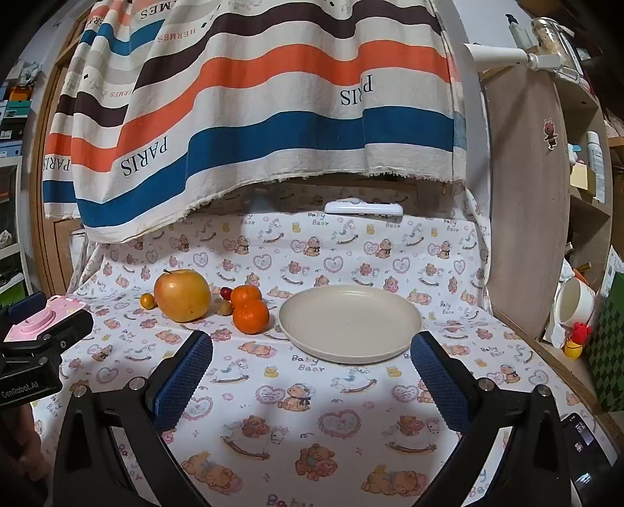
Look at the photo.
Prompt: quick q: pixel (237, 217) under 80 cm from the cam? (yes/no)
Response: yes

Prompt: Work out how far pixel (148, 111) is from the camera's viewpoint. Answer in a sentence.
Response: It's about 32.4 cm away.

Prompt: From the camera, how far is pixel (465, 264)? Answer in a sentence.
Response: Pixel (465, 264) sits about 42.3 cm away.

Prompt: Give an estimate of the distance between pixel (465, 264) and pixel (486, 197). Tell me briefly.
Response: About 15.5 cm, straight-line.

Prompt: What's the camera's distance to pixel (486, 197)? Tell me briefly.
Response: Maybe 39.7 cm.

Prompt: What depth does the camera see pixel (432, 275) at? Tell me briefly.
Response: About 42.4 cm.

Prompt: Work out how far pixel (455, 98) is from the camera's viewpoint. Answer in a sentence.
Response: That's 28.1 cm.

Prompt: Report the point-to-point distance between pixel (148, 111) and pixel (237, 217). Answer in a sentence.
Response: That's roughly 30.7 cm.

